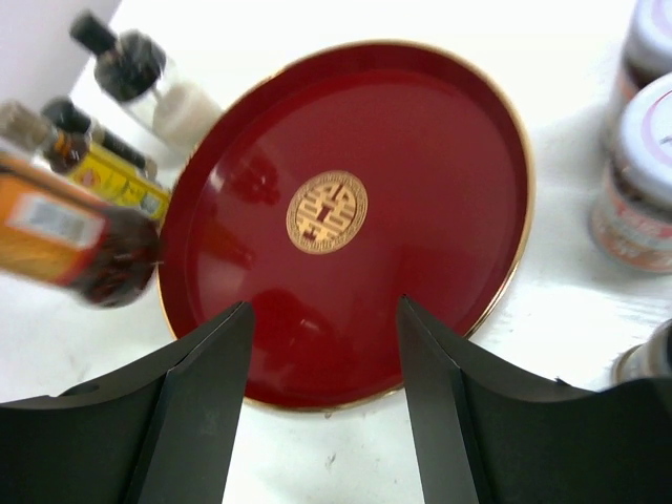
Prompt: Depth estimate for the point at (256, 111), please.
A) 67 cm
B) 40 cm
Response: B

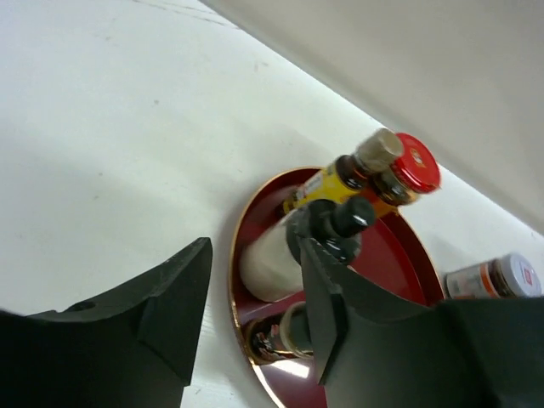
Prompt: Depth estimate for the point at (59, 83), please.
A) 17 cm
B) 32 cm
Response: B

